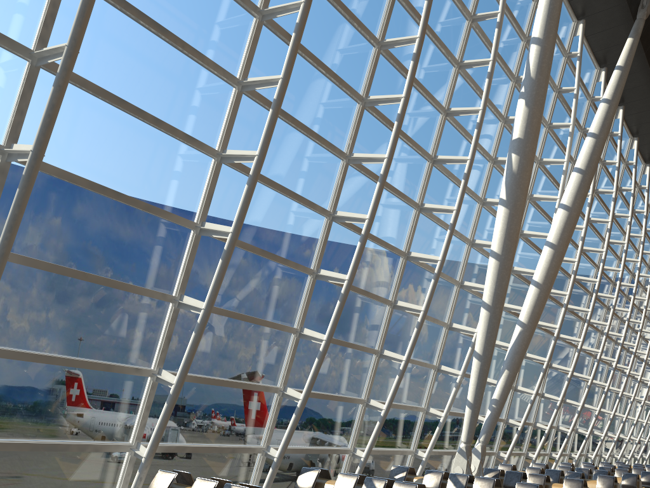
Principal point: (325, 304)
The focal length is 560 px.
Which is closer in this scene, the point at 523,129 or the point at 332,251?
the point at 332,251

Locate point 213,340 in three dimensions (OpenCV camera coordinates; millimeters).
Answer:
(-1776, 575, 8924)

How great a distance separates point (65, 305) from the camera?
23.2 feet

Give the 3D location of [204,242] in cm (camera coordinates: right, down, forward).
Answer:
(-182, -94, 846)

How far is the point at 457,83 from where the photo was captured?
12773mm

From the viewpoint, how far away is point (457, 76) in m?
12.6

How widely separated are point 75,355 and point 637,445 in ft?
123

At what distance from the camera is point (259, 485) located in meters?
10.3

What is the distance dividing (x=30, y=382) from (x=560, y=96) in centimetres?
1638

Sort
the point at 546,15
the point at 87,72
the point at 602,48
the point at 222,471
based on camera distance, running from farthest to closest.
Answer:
the point at 602,48 > the point at 546,15 > the point at 222,471 > the point at 87,72

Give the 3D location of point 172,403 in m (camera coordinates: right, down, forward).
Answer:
(-2.12, 1.37, 7.79)

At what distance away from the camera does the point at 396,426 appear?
13.5 meters

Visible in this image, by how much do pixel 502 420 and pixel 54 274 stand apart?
1504 centimetres

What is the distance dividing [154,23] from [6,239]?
349 centimetres

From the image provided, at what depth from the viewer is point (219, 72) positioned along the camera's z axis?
26.3 feet

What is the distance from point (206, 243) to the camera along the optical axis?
8489mm

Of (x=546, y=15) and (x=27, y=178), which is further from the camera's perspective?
(x=546, y=15)

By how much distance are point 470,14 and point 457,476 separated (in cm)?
1003

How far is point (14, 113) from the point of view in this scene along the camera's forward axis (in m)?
6.25

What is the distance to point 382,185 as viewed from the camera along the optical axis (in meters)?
9.73

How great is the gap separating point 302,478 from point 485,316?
18.2 feet

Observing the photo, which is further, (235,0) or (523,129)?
(523,129)

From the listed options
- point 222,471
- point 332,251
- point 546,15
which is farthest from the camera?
point 546,15
